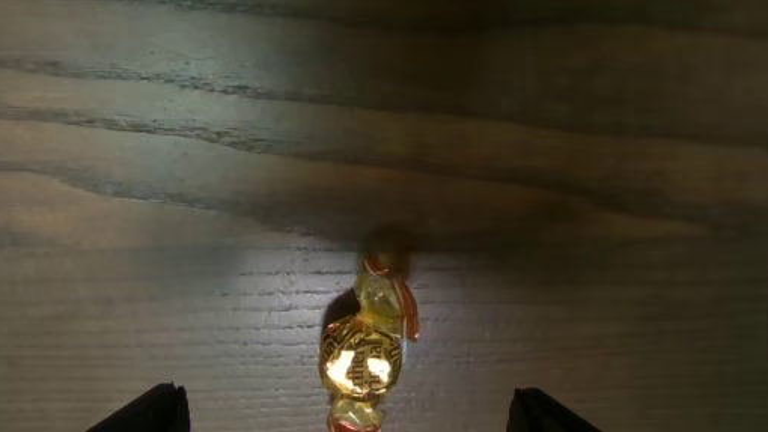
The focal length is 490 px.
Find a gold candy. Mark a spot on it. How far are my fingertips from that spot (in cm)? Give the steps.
Where the fingertips would meet: at (355, 389), depth ≈ 9.9 cm
Gold candy: at (362, 340), depth ≈ 12.7 cm
Forward = object depth − fingertip depth = 12.7 − 9.9 = 2.8 cm
Right of the fingertips ≈ 0.2 cm
Down from the fingertips ≈ -0.4 cm
Straight-line distance = √(forward² + right² + down²) = √(2.8² + 0.2² + (-0.4)²) = 2.8 cm
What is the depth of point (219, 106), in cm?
11.9
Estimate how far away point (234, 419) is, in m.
0.151
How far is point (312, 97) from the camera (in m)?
0.118
